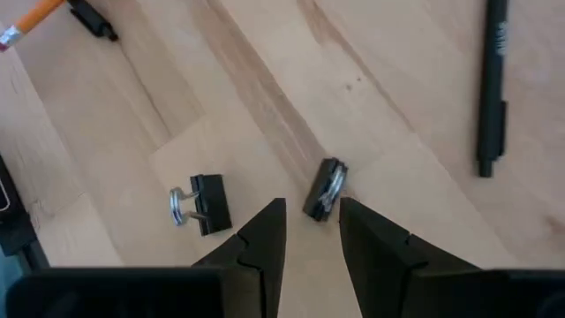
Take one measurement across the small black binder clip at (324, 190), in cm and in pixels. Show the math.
Physical size ≈ 3.4 cm
Opposite edges: (312, 217), (338, 160)
Size in pixels = √((338 - 312)² + (217 - 160)²) = 63 px
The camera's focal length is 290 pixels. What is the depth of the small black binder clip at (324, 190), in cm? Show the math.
Depth = focal length · physical size / size in pixels = 290 · 3.4 / 63 = 15.7 cm
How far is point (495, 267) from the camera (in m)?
0.145
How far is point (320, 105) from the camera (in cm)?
16.7
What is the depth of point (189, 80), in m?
0.181
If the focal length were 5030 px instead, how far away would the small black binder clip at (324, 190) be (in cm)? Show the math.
Depth = focal length · physical size / size in pixels = 5030 · 3.4 / 63 = 271.5 cm
